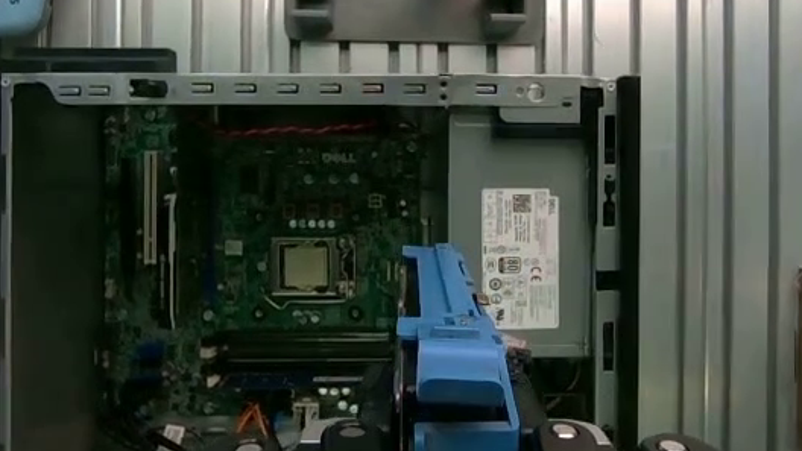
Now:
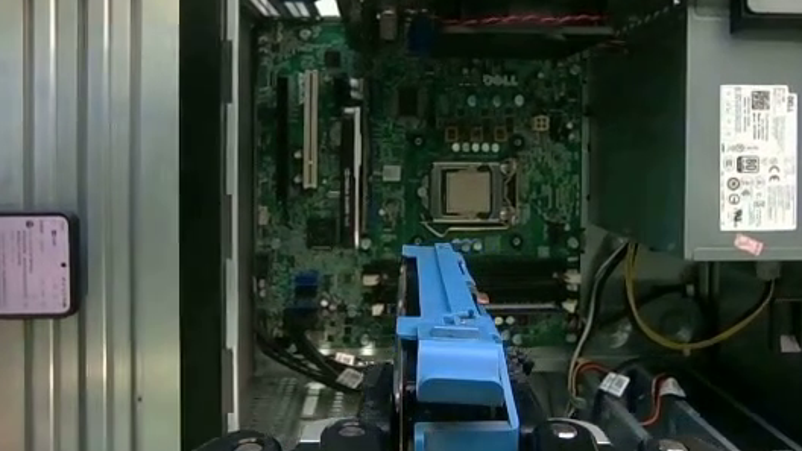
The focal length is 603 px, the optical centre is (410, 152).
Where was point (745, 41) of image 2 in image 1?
[506, 146]
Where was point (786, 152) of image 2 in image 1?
[547, 253]
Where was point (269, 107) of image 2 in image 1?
[114, 185]
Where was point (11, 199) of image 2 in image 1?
out of view
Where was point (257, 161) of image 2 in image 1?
[106, 236]
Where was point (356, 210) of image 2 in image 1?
[170, 294]
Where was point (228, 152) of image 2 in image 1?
[1, 258]
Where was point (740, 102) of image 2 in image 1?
[501, 205]
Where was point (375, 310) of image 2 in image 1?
[210, 382]
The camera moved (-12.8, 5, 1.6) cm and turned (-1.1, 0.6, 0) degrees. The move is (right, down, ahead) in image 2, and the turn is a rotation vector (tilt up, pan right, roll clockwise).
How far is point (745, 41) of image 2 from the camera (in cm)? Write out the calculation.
In image 1: (506, 146)
Lens distortion: small
Without the rotation = (506, 146) rotated by (1.1, -0.6, 0) degrees = (500, 134)
Shift in x = 500 - 745 = -245 px
Pixels from centre = 500 - 410 = 90 px
Depth = (focal length * move right - pixels from centre * move ahead) / shift = (603 * (-12.8) - 90 * 1.6) / (-245) = (-7718.4 - 144) / (-245) = -7862.4 / (-245) = 32.1 cm
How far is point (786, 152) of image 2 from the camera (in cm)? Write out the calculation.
In image 1: (547, 253)
Lens distortion: small
Without the rotation = (547, 253) rotated by (1.1, -0.6, 0) degrees = (540, 241)
Shift in x = 540 - 786 = -246 px
Pixels from centre = 540 - 410 = 130 px
Depth = (focal length * move right - pixels from centre * move ahead) / shift = (603 * (-12.8) - 130 * 1.6) / (-246) = (-7718.4 - 208) / (-246) = -7926.4 / (-246) = 32.2 cm
